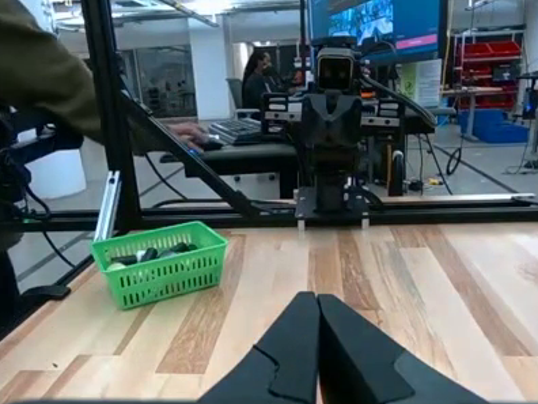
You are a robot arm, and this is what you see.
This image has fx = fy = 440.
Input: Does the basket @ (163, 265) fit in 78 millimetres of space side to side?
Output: Nope.
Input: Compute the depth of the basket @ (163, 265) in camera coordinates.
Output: 52 centimetres.
